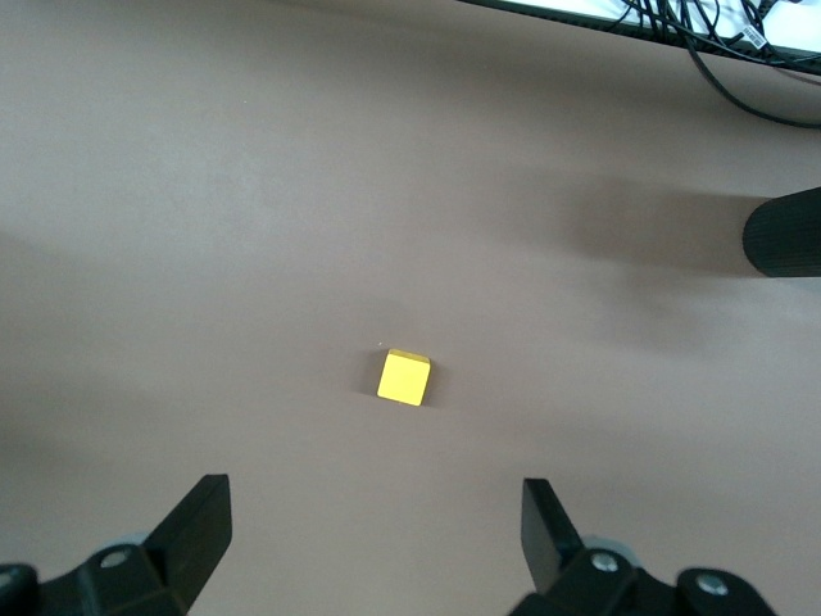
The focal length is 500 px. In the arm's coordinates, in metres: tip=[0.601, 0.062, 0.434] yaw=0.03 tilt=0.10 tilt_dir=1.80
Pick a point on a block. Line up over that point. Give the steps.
Block: pixel (404, 379)
Going straight down, the gripper lands at: (408, 354)
Error right in the picture ~ -0.004 m
Error up in the picture ~ -0.025 m
Picture right, in the arm's axes = (cos(yaw), sin(yaw)) = (cos(0.03), sin(0.03)) = (1.000, 0.030)
Picture up, in the arm's axes = (-sin(yaw), cos(yaw)) = (-0.030, 1.000)
Move = error right * picture right + error up * picture up = -0.004 * (1.000, 0.030) + (-0.025) * (-0.030, 1.000) = (-0.003, -0.025) m
Target = tip + move = (0.601, 0.062) + (-0.003, -0.025) = (0.598, 0.037) m
Distance to move = sqrt((-0.003)**2 + (-0.025)**2) = 0.025 m
Lined up to begin with (within 0.02 m)? 0.025 >= 0.02, so no
